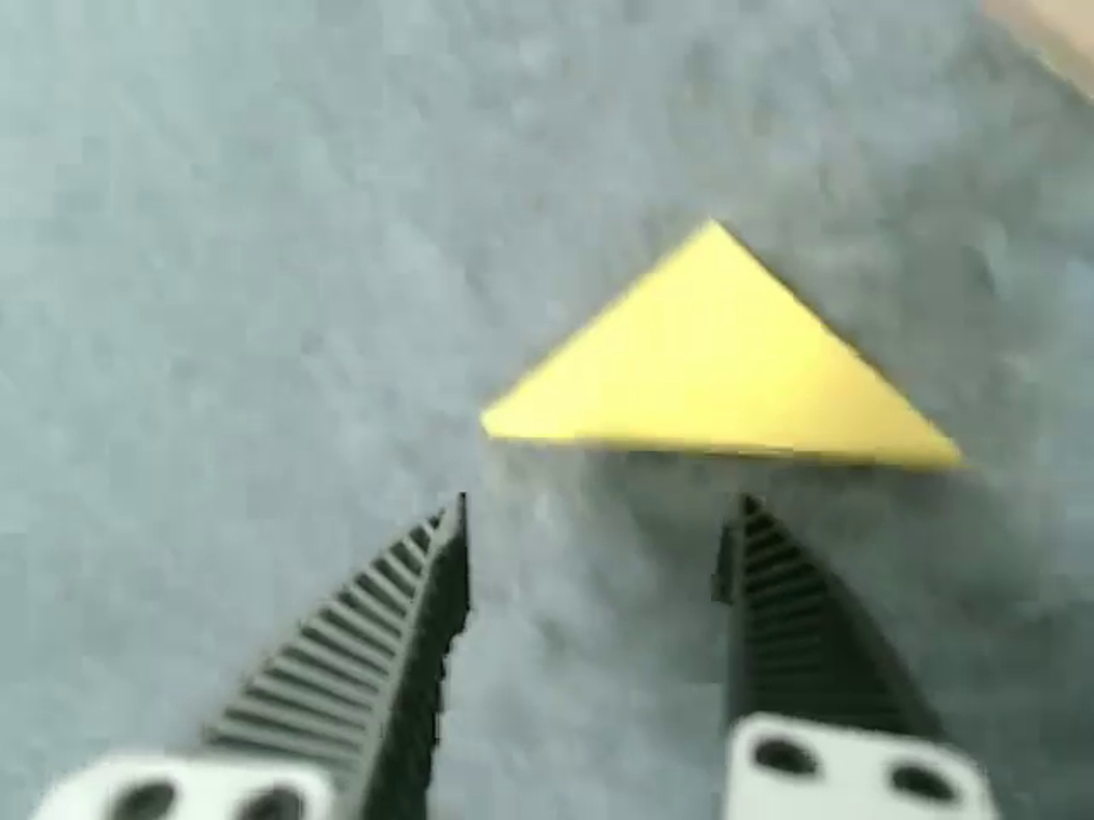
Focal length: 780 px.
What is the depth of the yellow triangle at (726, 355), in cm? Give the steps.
True size: about 4.0 cm
Edge pixels: (720, 456), (735, 237)
Apparent size = sqrt((735 - 720)^2 + (456 - 237)^2) = 220 px
Depth = focal length * true size / apparent size = 780 * 4.0 / 220 = 14.2 cm
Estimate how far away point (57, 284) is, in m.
0.229
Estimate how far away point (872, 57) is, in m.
0.152
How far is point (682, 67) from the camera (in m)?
0.167
